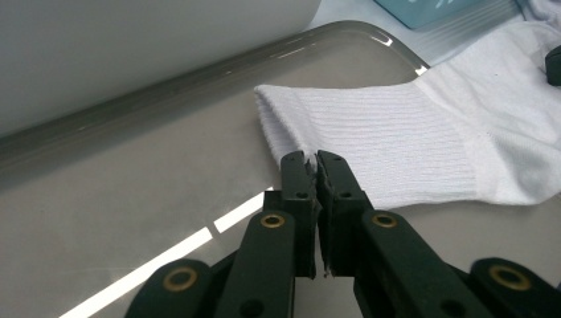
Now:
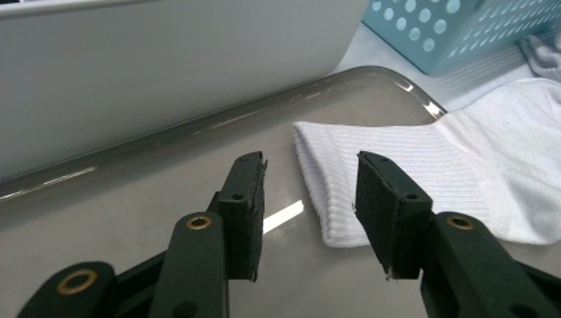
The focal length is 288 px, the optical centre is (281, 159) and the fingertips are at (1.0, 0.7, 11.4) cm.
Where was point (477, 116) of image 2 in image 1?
[464, 67]
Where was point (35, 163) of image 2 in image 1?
out of view
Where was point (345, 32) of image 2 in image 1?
out of view
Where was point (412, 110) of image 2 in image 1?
[393, 68]
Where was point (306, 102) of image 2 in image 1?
[279, 62]
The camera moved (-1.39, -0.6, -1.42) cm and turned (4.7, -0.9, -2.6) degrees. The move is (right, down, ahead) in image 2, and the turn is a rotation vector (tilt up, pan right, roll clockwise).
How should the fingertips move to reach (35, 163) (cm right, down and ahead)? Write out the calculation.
In image 1: out of view, so can't triangulate
Depth by eye ≈ 12.6 cm
Right of the camera = (x - centre x) · depth / focal length = (35 - 281) · 12.6 / 288 = -10.8 cm
Down from the camera = (y - centre y) · depth / focal length = (163 - 159) · 12.6 / 288 = 0.2 cm
From the fingertips = (right, down, depth) - fingertips = (-10.8, 0.2, 12.6) - (1.0, 0.7, 11.4) = (-11.8, -0.5, 1.2) cm
Is that point where the fingertips would close? no
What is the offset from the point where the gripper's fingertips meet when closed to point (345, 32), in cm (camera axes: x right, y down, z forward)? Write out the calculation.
In image 1: out of view, so can't triangulate
Depth by eye ≈ 17.8 cm
Right of the camera = (x - centre x) · depth / focal length = (345 - 281) · 17.8 / 288 = 4.0 cm
Down from the camera = (y - centre y) · depth / focal length = (32 - 159) · 17.8 / 288 = -7.8 cm
From the fingertips = (right, down, depth) - fingertips = (4.0, -7.8, 17.8) - (1.0, 0.7, 11.4) = (3.0, -8.5, 6.4) cm
Is that point where the fingertips would close? no
